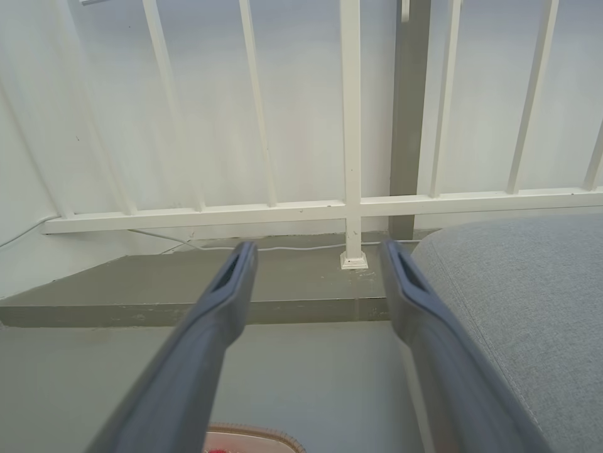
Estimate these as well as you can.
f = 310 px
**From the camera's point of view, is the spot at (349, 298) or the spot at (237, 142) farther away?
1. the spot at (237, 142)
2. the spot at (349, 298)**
1.

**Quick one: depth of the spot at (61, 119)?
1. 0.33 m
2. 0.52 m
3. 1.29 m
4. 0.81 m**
4.

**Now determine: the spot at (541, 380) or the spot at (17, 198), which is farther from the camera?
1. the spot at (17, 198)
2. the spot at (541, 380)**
1.

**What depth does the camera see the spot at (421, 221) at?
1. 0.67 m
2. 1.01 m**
2.

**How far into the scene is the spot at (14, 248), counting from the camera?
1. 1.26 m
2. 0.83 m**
2.

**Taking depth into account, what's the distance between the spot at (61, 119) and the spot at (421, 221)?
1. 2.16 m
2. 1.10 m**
2.

